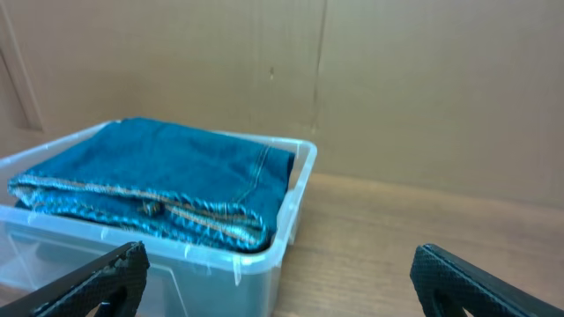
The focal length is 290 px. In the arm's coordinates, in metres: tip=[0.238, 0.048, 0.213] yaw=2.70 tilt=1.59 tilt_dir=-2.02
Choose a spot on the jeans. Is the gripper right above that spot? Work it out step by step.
Jeans: pixel (151, 180)
Spot straight below the gripper: below the picture
Offset right in the picture ~ -0.144 m
Offset up in the picture ~ 0.216 m
Picture right, in the arm's axes = (cos(yaw), sin(yaw)) = (cos(2.70), sin(2.70)) = (-0.904, 0.427)
Picture up, in the arm's axes = (-sin(yaw), cos(yaw)) = (-0.427, -0.904)
Move = offset right * picture right + offset up * picture up = -0.144 * (-0.904, 0.427) + 0.216 * (-0.427, -0.904) = (0.038, -0.257) m
Target = tip + move = (0.238, 0.048) + (0.038, -0.257) = (0.276, -0.209) m
Distance to move = sqrt(0.038**2 + (-0.257)**2) = 0.260 m
Lined up (within 0.02 m)? 0.260 >= 0.02, so no
